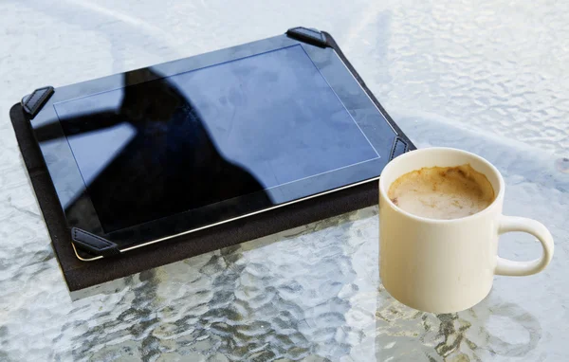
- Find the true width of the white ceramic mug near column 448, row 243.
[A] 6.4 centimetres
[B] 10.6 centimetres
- B
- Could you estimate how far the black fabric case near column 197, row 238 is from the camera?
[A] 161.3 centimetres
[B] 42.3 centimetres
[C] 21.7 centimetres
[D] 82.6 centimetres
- D
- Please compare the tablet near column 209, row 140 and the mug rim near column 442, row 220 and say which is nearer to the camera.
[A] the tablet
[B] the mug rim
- B
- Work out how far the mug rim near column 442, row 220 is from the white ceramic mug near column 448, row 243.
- 1.4 centimetres
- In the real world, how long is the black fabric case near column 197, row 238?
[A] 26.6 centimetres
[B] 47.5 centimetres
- A
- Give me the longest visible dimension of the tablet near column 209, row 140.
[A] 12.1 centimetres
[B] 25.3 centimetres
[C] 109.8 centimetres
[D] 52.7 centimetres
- B
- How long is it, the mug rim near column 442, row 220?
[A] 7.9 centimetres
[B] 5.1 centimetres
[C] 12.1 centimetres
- A
